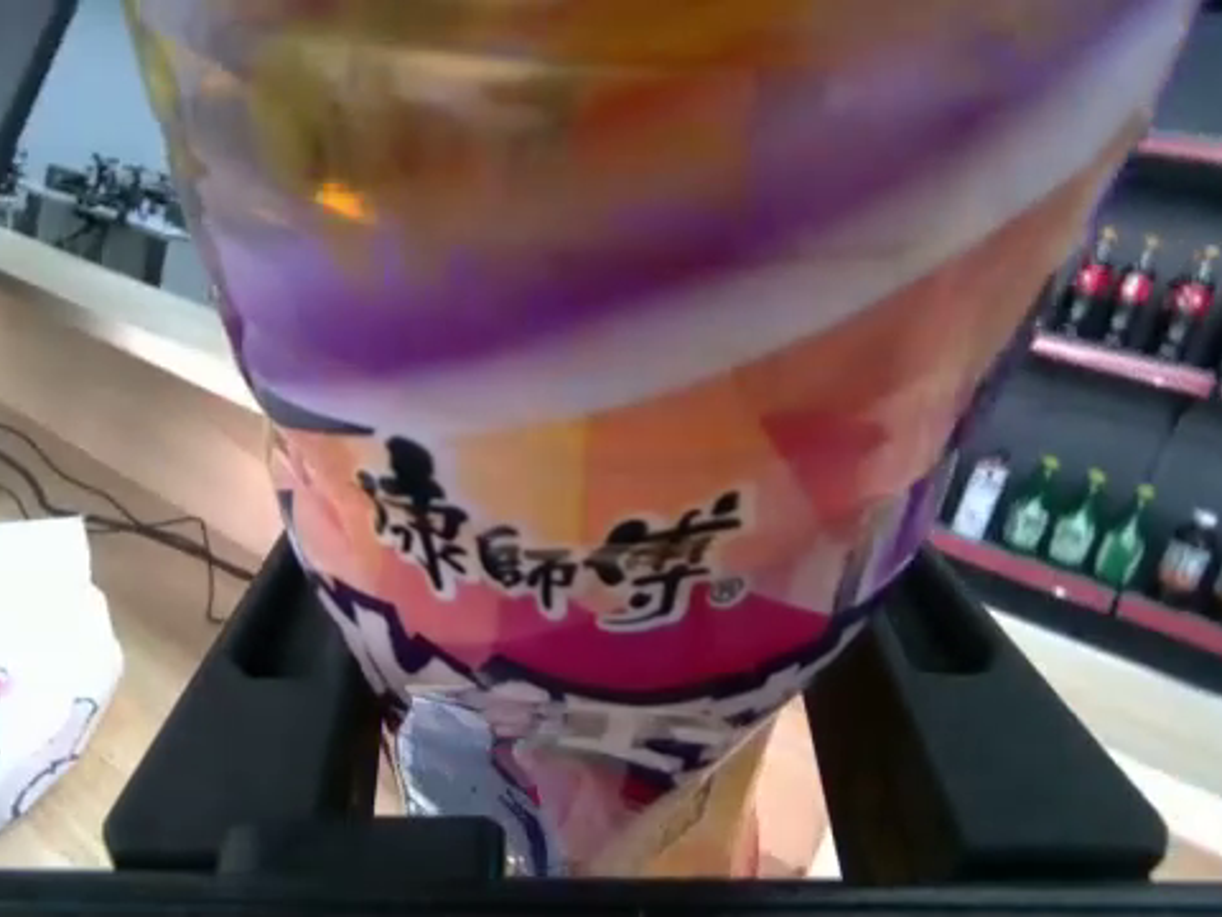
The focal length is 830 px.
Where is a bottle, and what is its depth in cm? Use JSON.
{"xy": [1118, 559], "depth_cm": 139.5}
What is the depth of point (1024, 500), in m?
1.506
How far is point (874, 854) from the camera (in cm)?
8.2
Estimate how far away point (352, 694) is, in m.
0.082
